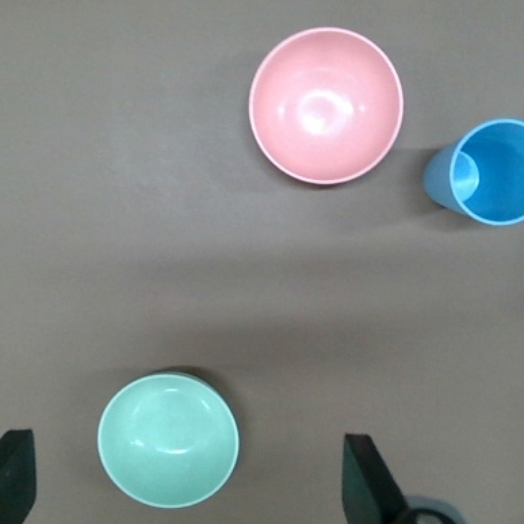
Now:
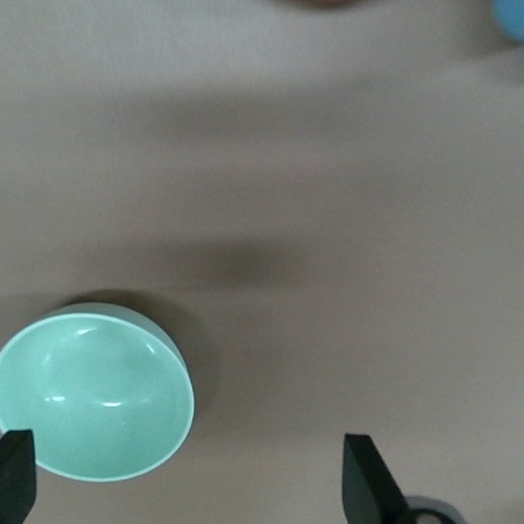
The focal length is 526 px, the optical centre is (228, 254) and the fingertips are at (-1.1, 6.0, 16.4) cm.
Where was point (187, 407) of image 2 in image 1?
[232, 451]
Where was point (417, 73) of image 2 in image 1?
[381, 225]
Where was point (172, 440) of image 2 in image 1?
[220, 477]
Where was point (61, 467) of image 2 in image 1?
[138, 495]
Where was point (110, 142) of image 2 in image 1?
[186, 267]
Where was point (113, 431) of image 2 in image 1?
[178, 470]
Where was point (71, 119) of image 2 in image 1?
[163, 253]
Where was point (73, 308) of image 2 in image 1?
[158, 373]
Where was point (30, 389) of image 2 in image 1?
[121, 435]
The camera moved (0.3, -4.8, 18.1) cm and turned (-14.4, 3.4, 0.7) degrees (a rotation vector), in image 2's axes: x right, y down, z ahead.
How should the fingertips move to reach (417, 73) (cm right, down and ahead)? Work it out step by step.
Match in image 1: (381, 225)
Lens distortion: small
With the camera's turn undone = (381, 225) rotated by (14.4, -3.4, -0.7) degrees = (353, 87)
Parallax in x = 353 − 417 = -64 px
Pixels from centre = 353 − 228 = 125 px
Depth = (focal length × move right − pixels from centre × move ahead) ÷ parallax = (526 × 0.3 − 125 × 18.1) ÷ (-64) = (157.8 − 2262.5) ÷ (-64) = -2104.7 ÷ (-64) = 32.9 cm
Right of the camera = (x − centre x) × depth ÷ focal length = (417 − 228) × 32.9 ÷ 526 = 11.8 cm
Down from the camera = (y − centre y) × depth ÷ focal length = (73 − 254) × 32.9 ÷ 526 = -11.3 cm
From the fingertips = (right, down, depth) − fingertips = (11.8, -11.3, 32.9) − (-1.1, 6.0, 16.4) = (12.9, -17.3, 16.5) cm
Would closing now pinch that exact spot? no
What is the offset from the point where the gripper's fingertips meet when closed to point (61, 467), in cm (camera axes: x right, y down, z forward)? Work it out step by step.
Match in image 1: (138, 495)
Lens distortion: small
With the camera's turn undone = (138, 495) rotated by (14.4, -3.4, -0.7) degrees = (116, 352)
Parallax in y = 352 − 467 = -115 px
Pixels from centre = 352 − 254 = 98 px
Depth = (focal length × move down − pixels from centre × move ahead) ÷ parallax = (526 × (-4.8) − 98 × 18.1) ÷ (-115) = (-2524.8 − 1773.8) ÷ (-115) = -4298.6 ÷ (-115) = 37.4 cm
Right of the camera ≈ -11.9 cm
Down from the camera ≈ 15.3 cm
From the fingertips = (right, down, depth) − fingertips = (-11.9, 15.3, 37.4) − (-1.1, 6.0, 16.4) = (-10.8, 9.3, 21.0) cm
Would closing now pinch that exact spot? no
